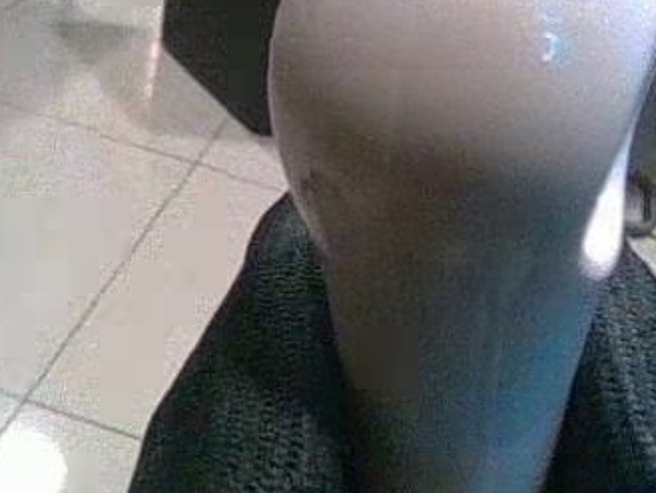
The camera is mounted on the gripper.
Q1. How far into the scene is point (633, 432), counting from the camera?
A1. 62 mm

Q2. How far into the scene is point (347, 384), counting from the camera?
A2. 65 mm

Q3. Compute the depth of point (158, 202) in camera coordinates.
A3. 1171 mm

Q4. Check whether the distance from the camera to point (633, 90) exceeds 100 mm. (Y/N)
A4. N

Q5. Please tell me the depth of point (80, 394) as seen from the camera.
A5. 905 mm

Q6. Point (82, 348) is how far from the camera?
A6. 947 mm

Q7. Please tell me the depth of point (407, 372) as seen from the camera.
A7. 60 mm

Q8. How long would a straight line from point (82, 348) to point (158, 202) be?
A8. 288 mm

